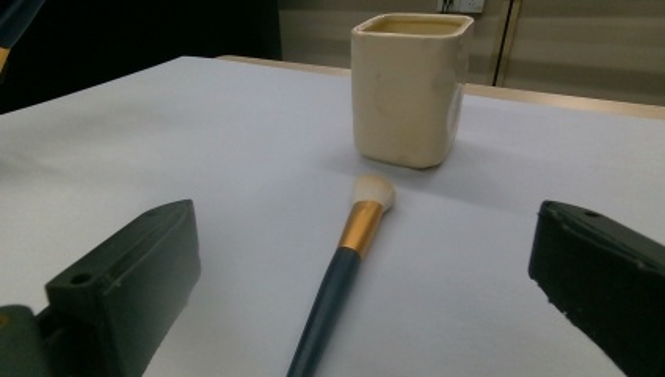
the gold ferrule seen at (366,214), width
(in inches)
0.8 inches
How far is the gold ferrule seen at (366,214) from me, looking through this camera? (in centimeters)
22.6 centimeters
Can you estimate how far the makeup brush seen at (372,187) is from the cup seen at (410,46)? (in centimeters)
10.0 centimeters
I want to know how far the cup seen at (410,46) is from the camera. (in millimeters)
232 millimeters
